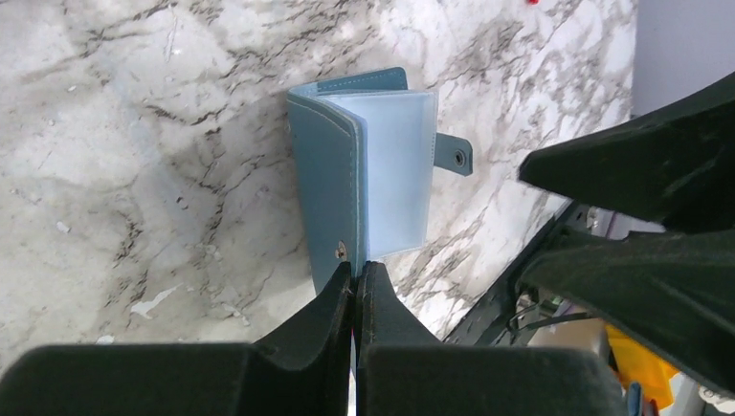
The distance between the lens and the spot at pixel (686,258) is 0.118 m.
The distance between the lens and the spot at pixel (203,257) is 0.182 m.
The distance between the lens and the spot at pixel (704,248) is 0.116 m.
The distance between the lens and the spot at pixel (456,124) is 0.293 m.
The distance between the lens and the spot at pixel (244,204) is 0.191 m.
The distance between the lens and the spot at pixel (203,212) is 0.179 m.
